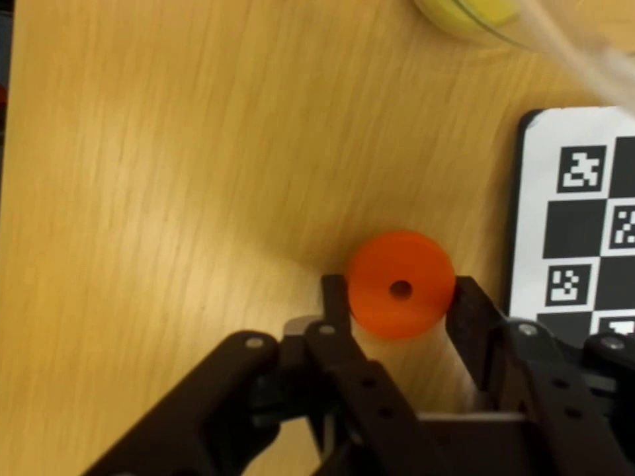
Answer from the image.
How far is it from the orange coin @ <401, 258> over to the point at <106, 195>?
10.0 cm
Seen from the camera, which is farther off, the point at <92, 371> or the orange coin @ <401, 258>?
the point at <92, 371>
Depth to the point at <211, 41>, please.
14.9 cm
What's the distance from my viewpoint to the point at <170, 53>?
14.9 cm
I'd like the distance from the camera to the point at <632, 176>.
16.0 cm
At what distance from the camera does the point at <506, 30> appear?
15.0 cm
